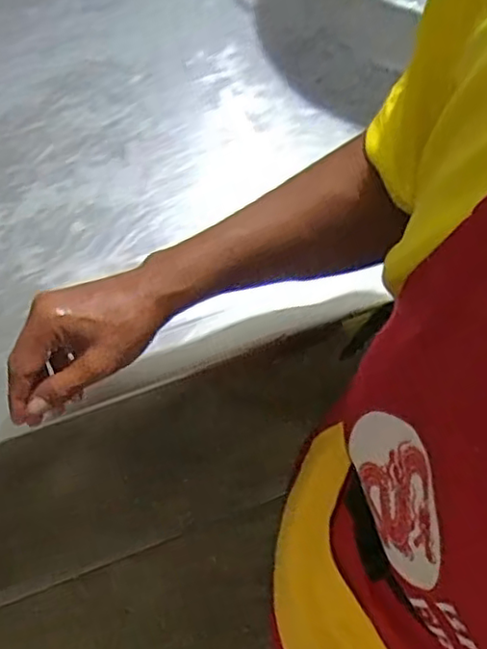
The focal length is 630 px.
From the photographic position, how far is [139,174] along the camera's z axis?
2.151 feet

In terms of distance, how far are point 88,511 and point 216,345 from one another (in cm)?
60.9

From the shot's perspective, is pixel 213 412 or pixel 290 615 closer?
pixel 290 615

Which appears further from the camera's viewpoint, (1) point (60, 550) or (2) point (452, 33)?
(1) point (60, 550)

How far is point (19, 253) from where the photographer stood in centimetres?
59.0

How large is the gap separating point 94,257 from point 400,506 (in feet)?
1.280

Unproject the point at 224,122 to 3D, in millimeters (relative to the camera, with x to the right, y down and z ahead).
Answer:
(-24, -219, 700)

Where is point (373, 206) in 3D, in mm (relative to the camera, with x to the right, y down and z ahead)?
(85, -79, 443)

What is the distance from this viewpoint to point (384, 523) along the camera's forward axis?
347 millimetres

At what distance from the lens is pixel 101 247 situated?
0.610 m

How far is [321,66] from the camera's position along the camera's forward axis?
747mm

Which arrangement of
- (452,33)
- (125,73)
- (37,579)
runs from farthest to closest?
1. (37,579)
2. (125,73)
3. (452,33)

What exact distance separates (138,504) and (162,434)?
0.131 meters

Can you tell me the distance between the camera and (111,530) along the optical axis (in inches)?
41.32

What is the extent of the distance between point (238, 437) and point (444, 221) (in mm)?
901

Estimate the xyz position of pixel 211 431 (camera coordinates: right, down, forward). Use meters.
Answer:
(-0.060, 0.190, 1.104)

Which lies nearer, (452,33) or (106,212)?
(452,33)

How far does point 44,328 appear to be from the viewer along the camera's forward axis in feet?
1.326

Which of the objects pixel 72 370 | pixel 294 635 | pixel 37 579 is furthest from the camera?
pixel 37 579

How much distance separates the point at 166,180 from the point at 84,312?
28.4 cm

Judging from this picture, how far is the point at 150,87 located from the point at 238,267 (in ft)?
1.216

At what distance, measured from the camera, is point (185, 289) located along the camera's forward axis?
1.438ft

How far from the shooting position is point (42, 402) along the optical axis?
42.5cm
